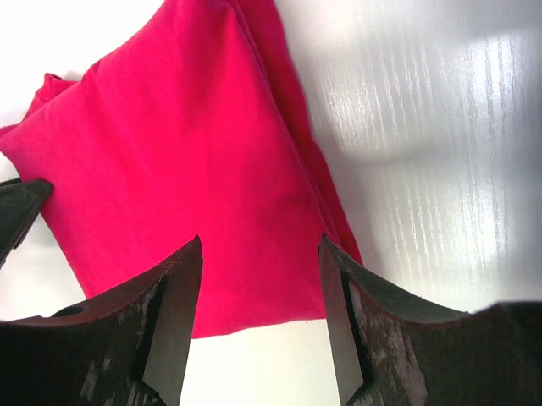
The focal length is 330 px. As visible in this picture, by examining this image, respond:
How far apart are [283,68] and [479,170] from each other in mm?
115

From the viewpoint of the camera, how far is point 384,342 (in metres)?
0.063

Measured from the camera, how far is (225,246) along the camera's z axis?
203 mm

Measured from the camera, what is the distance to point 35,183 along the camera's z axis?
0.828 ft

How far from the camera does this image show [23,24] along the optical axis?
0.851 feet

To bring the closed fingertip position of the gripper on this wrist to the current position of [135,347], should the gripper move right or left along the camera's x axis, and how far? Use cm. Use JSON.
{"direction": "left", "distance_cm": 2.6}

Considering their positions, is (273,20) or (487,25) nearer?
(487,25)

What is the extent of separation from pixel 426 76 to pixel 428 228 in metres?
0.081

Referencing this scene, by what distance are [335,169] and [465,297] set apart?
105 millimetres

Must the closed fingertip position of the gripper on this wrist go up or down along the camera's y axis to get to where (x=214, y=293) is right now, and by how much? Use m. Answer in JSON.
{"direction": "down", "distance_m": 0.039}

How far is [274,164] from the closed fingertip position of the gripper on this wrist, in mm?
49

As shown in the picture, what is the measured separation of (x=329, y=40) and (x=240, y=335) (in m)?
0.224

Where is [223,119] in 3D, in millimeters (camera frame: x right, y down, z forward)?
(-27, -46, 179)

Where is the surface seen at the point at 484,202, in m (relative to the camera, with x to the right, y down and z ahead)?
(0.110, -0.001, 0.171)

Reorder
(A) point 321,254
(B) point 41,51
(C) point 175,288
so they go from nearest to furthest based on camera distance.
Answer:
(C) point 175,288 < (A) point 321,254 < (B) point 41,51

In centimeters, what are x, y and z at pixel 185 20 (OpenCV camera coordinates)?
(-4.2, -8.8, 15.7)

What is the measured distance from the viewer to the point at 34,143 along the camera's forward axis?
0.243 m

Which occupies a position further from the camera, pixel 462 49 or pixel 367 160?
pixel 367 160

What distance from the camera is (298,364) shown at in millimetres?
257

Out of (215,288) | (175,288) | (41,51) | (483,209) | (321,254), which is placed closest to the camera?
(175,288)

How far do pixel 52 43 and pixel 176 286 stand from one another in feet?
0.827

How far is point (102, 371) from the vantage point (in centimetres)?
6.3

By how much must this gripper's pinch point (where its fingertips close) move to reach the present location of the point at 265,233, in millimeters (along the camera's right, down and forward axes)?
(2, -4, 40)

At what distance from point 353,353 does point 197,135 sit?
0.466 ft

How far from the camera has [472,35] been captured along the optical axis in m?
0.151

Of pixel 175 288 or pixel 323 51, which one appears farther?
pixel 323 51

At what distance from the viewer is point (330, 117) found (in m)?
0.189
